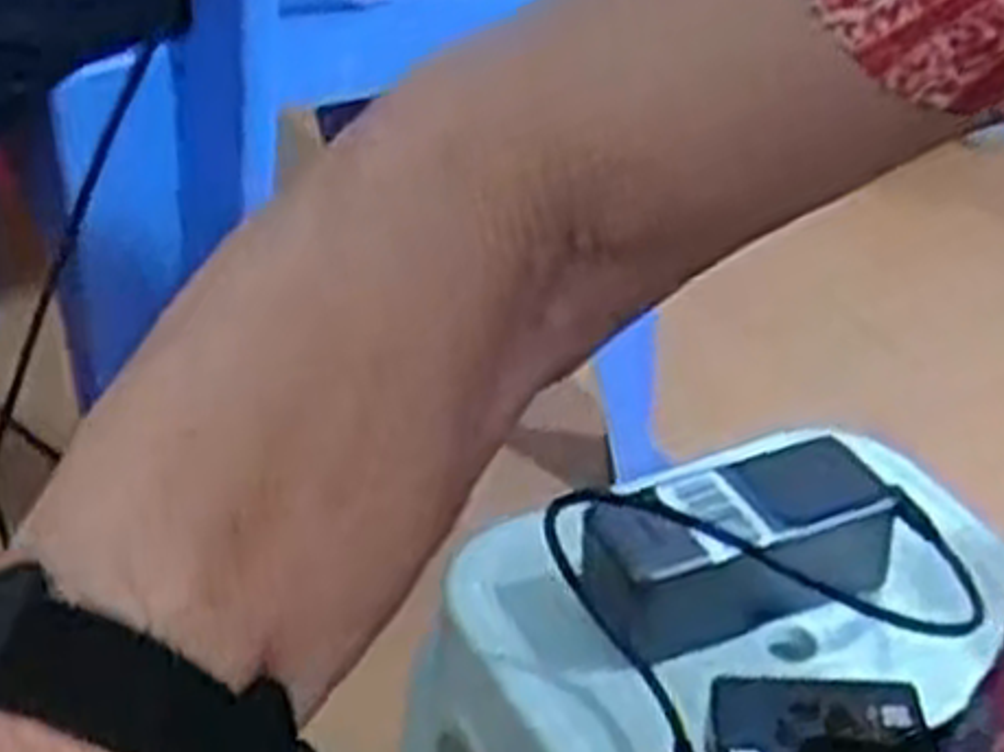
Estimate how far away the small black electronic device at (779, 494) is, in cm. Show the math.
Endpoints: (585, 591), (899, 490)
True span ≈ 14.2 cm
Apparent span = √((899 - 585)² + (591 - 490)²) = 330 px
Focal length ≈ 1700 px
Depth = focal length × true span / apparent span = 1700 × 14.2 / 330 = 73.2 cm
